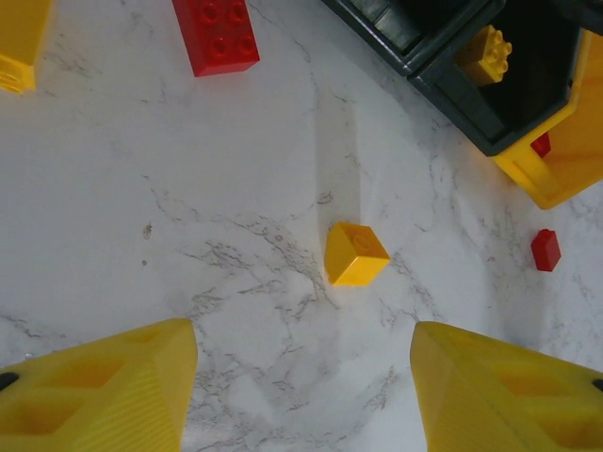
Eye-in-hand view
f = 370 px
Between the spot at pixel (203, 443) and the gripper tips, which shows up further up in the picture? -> the gripper tips
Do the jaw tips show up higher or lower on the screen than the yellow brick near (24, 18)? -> lower
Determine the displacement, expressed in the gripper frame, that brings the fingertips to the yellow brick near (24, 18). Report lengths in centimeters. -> left by 10.1, up by 7.2, forward by 8.0
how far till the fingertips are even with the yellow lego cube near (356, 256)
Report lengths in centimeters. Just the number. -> 12.2
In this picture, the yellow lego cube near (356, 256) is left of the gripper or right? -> right
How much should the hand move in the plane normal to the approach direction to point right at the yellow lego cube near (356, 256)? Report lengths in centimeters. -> right by 3.2, down by 5.8
